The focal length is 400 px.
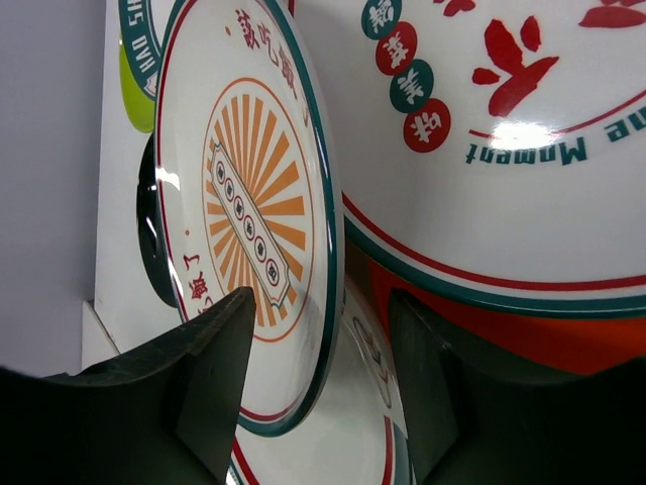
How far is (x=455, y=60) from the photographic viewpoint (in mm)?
129

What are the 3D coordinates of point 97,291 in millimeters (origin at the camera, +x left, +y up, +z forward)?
(318, -72, 564)

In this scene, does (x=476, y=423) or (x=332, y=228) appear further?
(x=332, y=228)

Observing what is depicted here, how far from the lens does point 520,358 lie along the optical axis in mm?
81

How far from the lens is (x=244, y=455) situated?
0.280 metres

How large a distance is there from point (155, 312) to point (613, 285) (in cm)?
38.7

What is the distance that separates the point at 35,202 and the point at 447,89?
57.5 cm

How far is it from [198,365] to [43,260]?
1.940 feet

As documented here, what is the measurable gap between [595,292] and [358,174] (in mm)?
86

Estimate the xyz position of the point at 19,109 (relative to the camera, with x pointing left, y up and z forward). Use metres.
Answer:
(0.367, 0.160, 0.480)

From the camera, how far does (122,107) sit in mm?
442

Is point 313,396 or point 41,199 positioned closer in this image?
point 313,396

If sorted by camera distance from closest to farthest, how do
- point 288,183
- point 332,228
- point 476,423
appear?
point 476,423 < point 332,228 < point 288,183

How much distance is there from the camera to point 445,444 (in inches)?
3.14

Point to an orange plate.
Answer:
[525,323]

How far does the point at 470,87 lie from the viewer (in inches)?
4.96

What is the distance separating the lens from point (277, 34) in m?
0.124

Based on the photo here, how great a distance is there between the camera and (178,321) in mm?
356
